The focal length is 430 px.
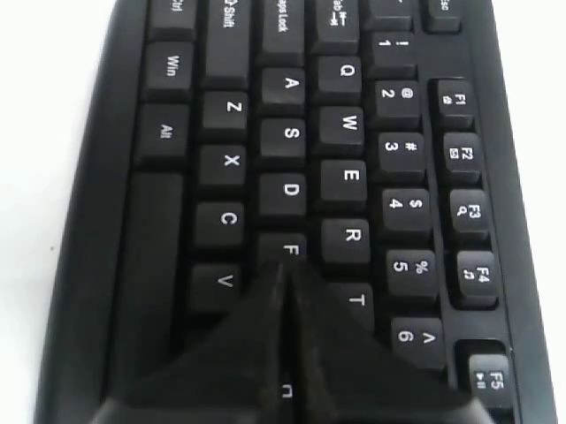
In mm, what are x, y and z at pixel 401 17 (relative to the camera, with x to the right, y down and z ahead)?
(42, -62, 153)

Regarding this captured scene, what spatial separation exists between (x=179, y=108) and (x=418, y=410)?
0.382 ft

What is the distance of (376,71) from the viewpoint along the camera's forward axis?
14.7cm

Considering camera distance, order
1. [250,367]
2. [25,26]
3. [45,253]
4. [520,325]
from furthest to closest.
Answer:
[25,26]
[45,253]
[520,325]
[250,367]

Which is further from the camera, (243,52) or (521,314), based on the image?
(243,52)

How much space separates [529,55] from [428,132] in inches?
2.72

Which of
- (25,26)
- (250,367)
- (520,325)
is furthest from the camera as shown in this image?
(25,26)

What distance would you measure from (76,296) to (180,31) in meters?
0.093

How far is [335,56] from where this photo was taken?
0.150 m

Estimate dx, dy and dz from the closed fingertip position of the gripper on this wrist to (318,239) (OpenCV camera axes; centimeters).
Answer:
(0.9, -2.0, 1.0)

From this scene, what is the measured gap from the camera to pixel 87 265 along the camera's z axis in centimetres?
13.1

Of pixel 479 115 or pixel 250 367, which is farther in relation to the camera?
pixel 479 115

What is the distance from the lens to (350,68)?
147 millimetres

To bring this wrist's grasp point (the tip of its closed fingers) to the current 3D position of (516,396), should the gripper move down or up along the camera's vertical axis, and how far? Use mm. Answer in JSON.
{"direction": "down", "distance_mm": 22}

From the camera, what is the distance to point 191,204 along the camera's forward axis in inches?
5.31

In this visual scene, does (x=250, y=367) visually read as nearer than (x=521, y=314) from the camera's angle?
Yes

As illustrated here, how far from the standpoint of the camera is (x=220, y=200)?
0.443ft

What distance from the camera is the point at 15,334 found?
139 mm

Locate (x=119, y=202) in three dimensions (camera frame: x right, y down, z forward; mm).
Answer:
(-51, 3, 136)

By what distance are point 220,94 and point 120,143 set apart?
0.036 meters

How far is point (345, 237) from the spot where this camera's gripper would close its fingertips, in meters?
0.029

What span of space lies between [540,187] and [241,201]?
10.9 centimetres

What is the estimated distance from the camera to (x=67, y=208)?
15.1cm

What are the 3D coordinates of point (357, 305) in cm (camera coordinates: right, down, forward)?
(2.1, 3.2, 12.4)

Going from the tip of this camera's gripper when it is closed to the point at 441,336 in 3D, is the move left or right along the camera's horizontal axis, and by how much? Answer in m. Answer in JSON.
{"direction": "right", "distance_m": 0.043}

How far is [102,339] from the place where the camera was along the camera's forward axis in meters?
0.124

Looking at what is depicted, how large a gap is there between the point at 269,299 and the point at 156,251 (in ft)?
0.167
